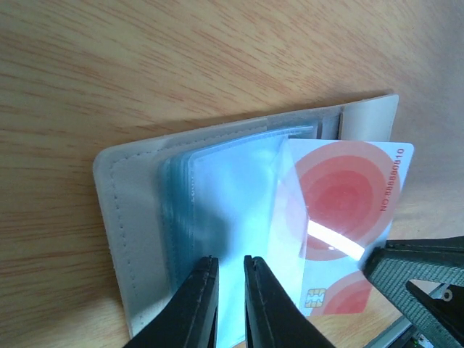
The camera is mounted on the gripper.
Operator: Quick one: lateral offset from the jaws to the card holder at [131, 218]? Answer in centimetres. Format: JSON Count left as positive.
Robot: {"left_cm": 2.8}
